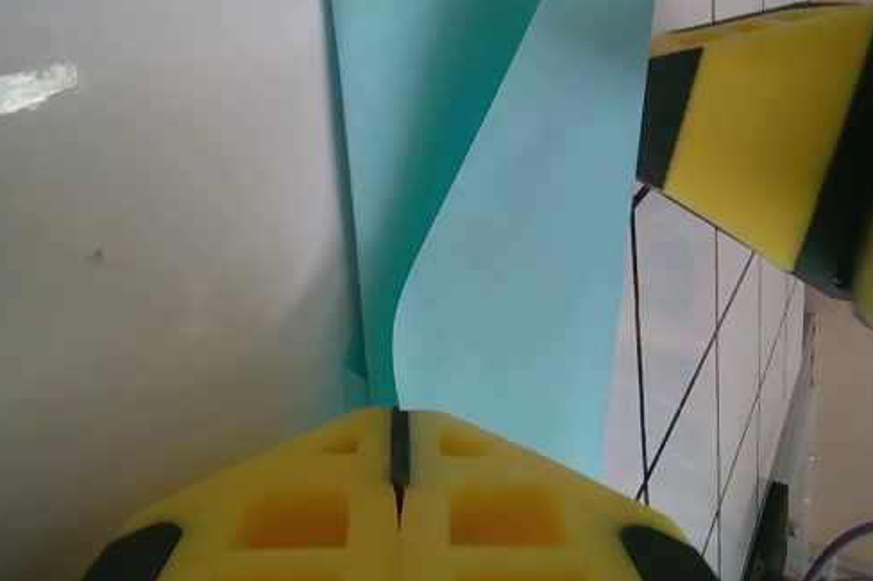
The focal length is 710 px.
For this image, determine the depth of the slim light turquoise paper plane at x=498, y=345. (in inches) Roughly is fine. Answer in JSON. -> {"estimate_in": 4}
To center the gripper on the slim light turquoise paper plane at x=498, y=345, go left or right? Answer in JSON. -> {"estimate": "right"}
